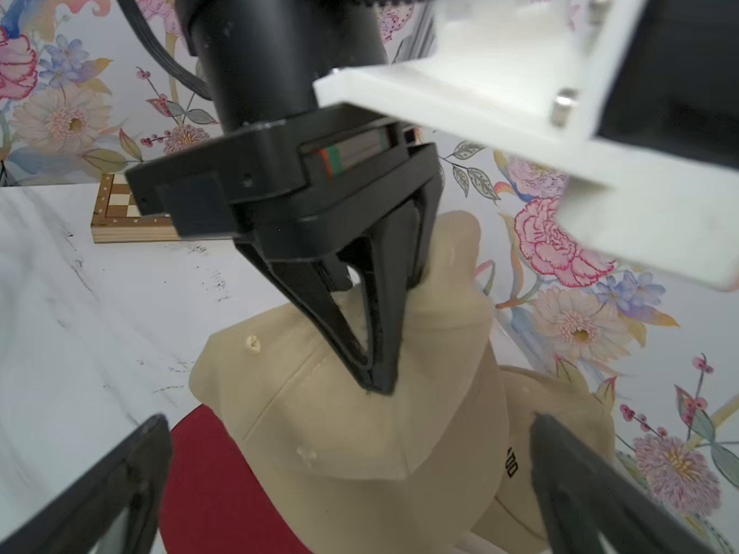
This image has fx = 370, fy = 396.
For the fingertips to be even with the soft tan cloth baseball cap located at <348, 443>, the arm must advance 36 millimetres.
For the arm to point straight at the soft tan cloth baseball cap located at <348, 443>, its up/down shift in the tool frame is 54 millimetres down.
